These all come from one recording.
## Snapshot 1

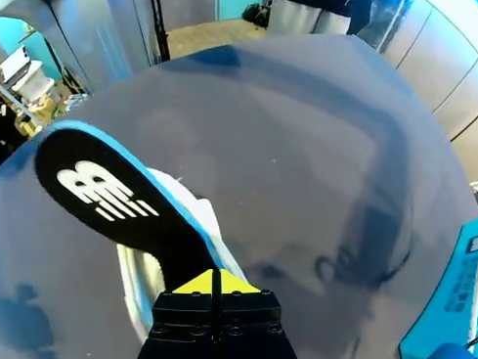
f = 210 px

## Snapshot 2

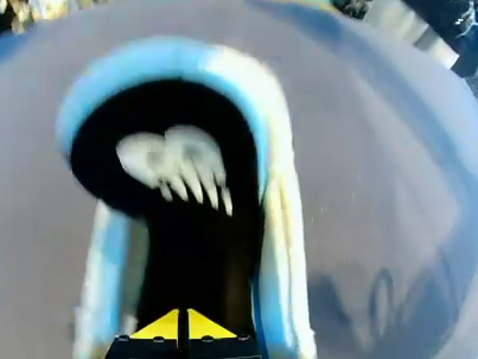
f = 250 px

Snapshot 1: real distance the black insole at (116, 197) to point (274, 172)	19.5cm.
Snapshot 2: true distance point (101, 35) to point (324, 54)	25.6cm.
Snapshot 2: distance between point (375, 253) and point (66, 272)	24.8cm.
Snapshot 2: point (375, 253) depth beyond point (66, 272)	5.4cm.
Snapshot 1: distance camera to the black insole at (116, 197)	10.0cm.
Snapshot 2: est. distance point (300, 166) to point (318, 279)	8.8cm.
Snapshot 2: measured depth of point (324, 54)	26.7cm.
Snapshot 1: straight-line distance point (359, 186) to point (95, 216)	31.1cm.
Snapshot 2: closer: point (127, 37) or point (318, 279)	Point (318, 279).
